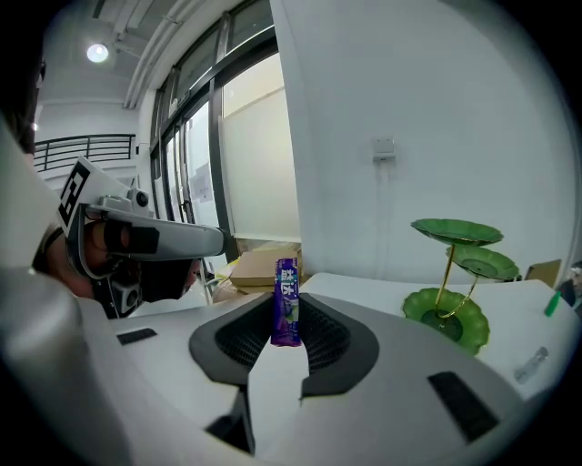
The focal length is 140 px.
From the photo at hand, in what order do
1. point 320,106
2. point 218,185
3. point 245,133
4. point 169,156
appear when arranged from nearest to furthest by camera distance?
1. point 320,106
2. point 245,133
3. point 218,185
4. point 169,156

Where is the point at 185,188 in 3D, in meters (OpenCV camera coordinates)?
(-1.424, -0.550, 1.582)

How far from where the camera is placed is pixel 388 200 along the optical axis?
1.532 ft

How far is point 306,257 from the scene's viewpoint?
662mm

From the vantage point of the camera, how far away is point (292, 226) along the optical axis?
3.392ft

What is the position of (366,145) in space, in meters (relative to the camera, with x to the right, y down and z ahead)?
(0.308, -0.331, 0.450)

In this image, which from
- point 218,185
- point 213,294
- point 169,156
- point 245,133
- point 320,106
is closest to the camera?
point 320,106

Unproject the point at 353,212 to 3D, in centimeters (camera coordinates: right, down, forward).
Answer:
(26.9, -6.9, 53.9)

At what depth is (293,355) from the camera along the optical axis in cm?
24.4

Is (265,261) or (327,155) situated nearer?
(327,155)

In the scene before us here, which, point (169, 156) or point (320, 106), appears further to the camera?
point (169, 156)

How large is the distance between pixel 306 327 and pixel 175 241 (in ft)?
0.377

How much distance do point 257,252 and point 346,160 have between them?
0.585 meters

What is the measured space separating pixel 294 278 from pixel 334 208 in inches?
20.25

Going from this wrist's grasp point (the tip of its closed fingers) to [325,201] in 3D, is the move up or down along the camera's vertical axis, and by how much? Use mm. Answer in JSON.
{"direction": "up", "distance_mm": 172}

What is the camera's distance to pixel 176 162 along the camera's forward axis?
1.569 m

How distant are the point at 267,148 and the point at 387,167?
857 mm

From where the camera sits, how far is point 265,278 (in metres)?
0.526

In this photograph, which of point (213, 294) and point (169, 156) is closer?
point (213, 294)

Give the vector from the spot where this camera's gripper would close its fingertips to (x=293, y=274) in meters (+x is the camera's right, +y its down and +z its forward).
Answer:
(0.011, -0.015, 0.003)

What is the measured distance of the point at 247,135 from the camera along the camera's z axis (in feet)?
3.397

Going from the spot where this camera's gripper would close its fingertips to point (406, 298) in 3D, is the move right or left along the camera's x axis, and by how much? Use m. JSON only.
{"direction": "right", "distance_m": 0.332}

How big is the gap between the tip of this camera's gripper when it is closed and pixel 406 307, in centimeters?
38.2

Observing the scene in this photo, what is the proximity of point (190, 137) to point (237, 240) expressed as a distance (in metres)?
1.530

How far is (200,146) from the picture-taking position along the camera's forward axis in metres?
1.306

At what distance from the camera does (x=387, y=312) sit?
1.004 ft

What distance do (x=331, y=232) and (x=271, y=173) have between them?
689 mm
